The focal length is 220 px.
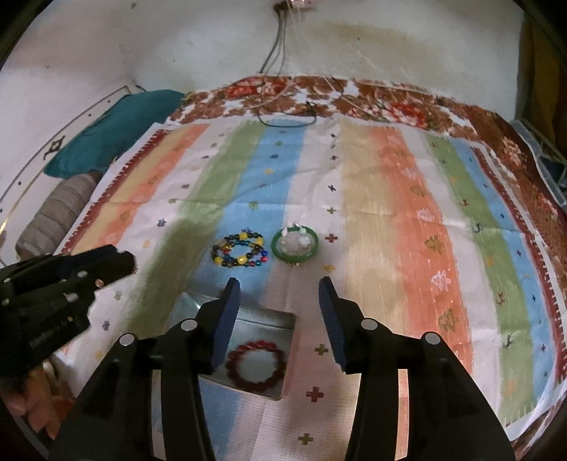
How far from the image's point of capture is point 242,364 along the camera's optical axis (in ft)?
0.740

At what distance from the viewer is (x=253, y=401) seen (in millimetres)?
194

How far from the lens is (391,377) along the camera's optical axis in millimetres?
51

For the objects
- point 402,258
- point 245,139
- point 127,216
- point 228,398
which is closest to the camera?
point 228,398

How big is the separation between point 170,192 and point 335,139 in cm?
43.0

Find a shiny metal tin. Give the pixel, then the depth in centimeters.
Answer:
(276, 321), 23.2 centimeters

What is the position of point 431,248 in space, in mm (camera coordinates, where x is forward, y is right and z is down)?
(306, 250, 28)

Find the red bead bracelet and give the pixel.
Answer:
(256, 361)

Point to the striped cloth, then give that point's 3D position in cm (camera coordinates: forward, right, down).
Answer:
(408, 212), at (35.5, 23.1, -3.4)

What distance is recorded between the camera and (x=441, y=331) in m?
0.220

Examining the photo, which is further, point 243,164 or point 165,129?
point 165,129

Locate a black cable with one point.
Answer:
(287, 118)

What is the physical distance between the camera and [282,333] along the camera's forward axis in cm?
24.7

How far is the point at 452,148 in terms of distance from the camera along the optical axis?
503 millimetres

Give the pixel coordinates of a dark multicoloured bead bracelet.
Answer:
[240,250]

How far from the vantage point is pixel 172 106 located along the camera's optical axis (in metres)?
0.775

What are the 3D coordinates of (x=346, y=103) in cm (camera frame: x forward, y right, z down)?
(66.2, 22.8, -46.1)

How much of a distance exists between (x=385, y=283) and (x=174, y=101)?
1.052 meters

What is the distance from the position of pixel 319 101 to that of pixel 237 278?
27.29 inches

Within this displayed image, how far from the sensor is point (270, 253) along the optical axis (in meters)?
0.331

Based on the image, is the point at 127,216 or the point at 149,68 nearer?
the point at 127,216

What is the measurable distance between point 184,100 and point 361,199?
929 millimetres

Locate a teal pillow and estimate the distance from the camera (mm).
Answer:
(106, 134), 561 mm
